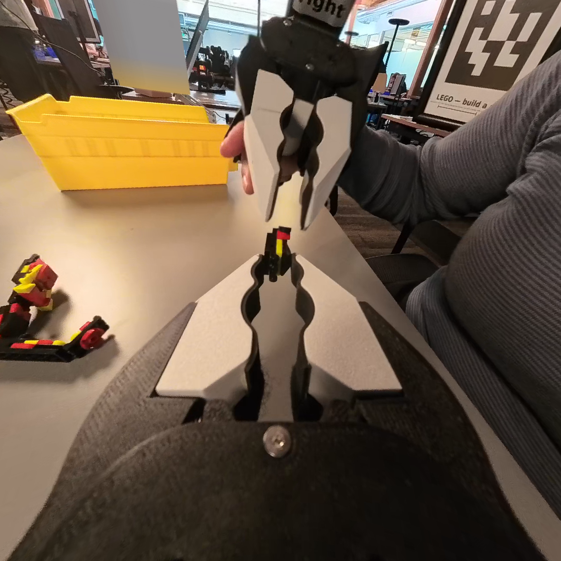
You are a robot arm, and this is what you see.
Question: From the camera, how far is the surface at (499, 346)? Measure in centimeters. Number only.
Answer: 19.7

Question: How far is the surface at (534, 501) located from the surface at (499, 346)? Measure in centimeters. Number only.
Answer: 10.1

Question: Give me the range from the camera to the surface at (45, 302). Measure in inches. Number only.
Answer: 7.7

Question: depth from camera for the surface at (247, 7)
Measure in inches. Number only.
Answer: 172.2

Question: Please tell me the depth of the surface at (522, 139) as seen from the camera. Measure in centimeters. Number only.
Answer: 24.1

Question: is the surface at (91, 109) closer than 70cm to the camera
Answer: Yes.

